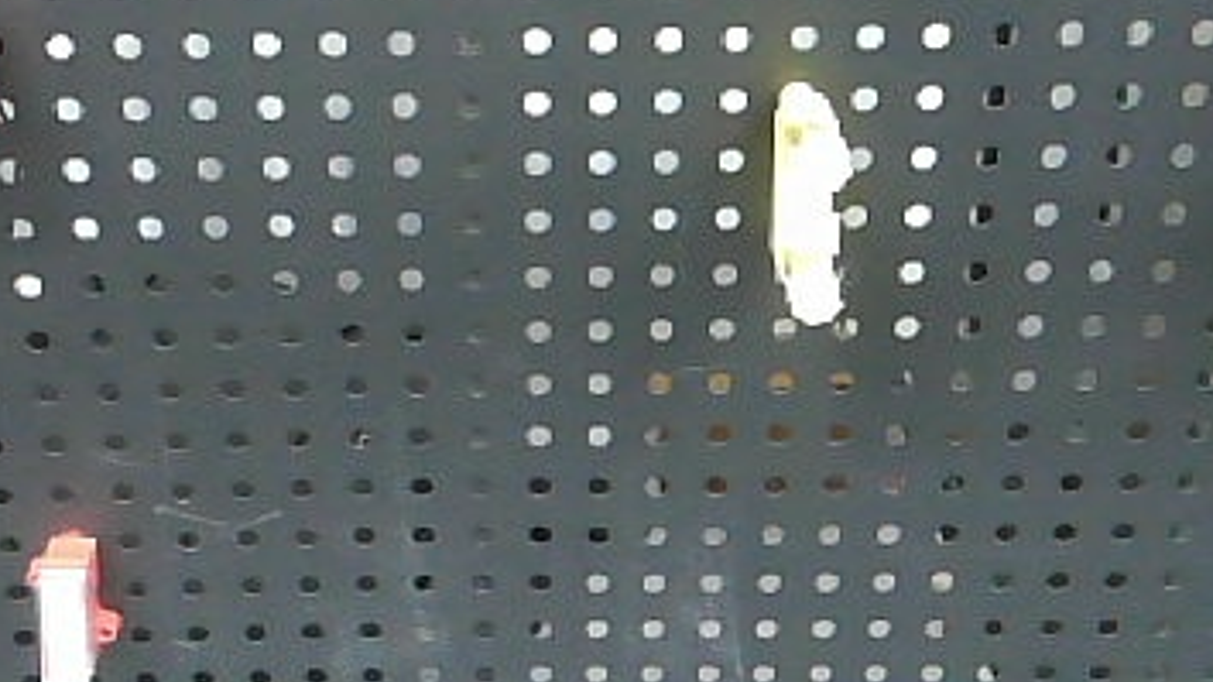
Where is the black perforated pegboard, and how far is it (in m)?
(251, 234), 0.416 m
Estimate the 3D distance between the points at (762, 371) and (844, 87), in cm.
8.0
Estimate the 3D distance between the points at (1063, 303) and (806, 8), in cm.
10.6
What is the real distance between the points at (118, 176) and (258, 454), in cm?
8.5
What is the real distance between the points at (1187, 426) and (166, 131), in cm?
27.5
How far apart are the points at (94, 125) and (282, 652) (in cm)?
16.3
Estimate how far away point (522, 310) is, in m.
0.430
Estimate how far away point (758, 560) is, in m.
0.461
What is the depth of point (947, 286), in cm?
42.7
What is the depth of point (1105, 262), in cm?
42.5
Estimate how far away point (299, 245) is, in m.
0.418
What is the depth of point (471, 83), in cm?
40.2
